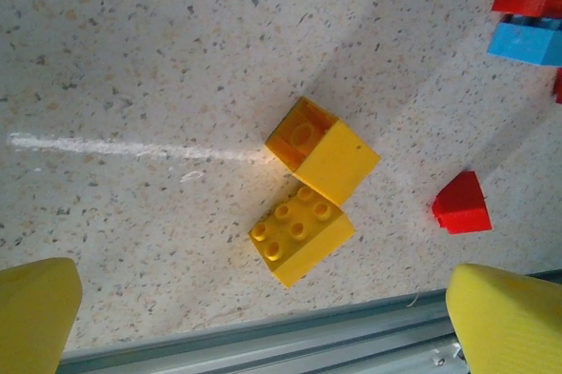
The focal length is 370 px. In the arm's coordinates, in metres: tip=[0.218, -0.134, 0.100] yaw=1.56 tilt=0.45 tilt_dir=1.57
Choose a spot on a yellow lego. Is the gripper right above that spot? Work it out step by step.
Yellow lego: pixel (321, 150)
Spot straight below the gripper: (174, 139)
Offset right in the image ≈ 0.057 m
Offset up in the image ≈ -0.004 m
Image right, in the arm's axes = (cos(yaw), sin(yaw)) = (cos(1.56), sin(1.56)) = (0.011, 1.000)
Image up, in the arm's axes = (-sin(yaw), cos(yaw)) = (-1.000, 0.011)
Move = offset right × image right + offset up × image up = 0.057 × (0.011, 1.000) + (-0.004) × (-1.000, 0.011) = (0.005, 0.057) m
New position = tip + move = (0.218, -0.134) + (0.005, 0.057) = (0.223, -0.077) m
Length of the move = √(0.005² + 0.057²) = 0.057 m
Lined up (within 0.02 m)? 0.057 ≥ 0.02, so no
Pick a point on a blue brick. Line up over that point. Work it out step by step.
Blue brick: pixel (527, 40)
Spot straight below the gripper: (174, 139)
Offset right in the image ≈ 0.196 m
Offset up in the image ≈ 0.030 m
Image right, in the arm's axes = (cos(yaw), sin(yaw)) = (cos(1.56), sin(1.56)) = (0.011, 1.000)
Image up, in the arm's axes = (-sin(yaw), cos(yaw)) = (-1.000, 0.011)
Move = offset right × image right + offset up × image up = 0.196 × (0.011, 1.000) + 0.030 × (-1.000, 0.011) = (-0.028, 0.196) m
New position = tip + move = (0.218, -0.134) + (-0.028, 0.196) = (0.190, 0.062) m
Length of the move = √((-0.028)² + 0.196²) = 0.198 m
Lined up before the move (within 0.02 m)? 0.198 ≥ 0.02, so no
